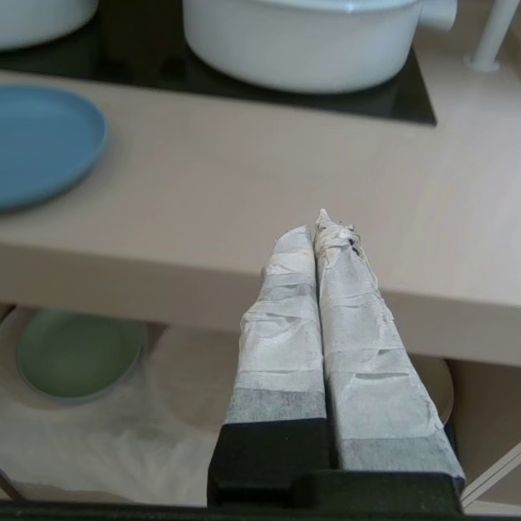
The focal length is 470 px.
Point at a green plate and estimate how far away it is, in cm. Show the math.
Location: (79, 349)
Endpoints: (18, 348), (132, 365)
Size in pixels = sqrt((132 - 18)^2 + (365 - 348)^2) = 115 px
Actual size: about 18.8 cm
Depth = focal length * actual size / size in pixels = 470 * 18.8 / 115 = 76.8 cm
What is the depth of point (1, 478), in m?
0.842
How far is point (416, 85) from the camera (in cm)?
60.7
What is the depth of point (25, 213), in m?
0.388
